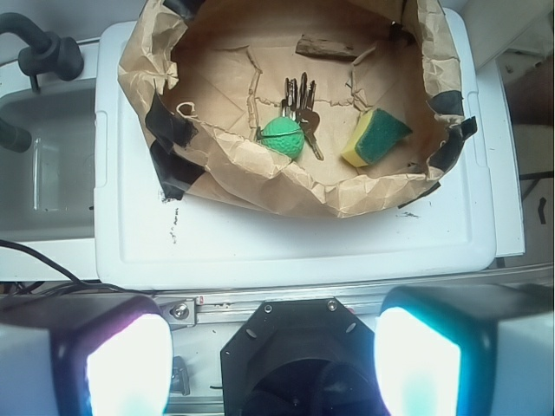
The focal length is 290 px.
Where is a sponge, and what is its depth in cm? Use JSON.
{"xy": [378, 130], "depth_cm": 26.0}
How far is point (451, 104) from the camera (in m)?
0.19
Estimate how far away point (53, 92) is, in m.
0.29
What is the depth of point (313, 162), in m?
0.29
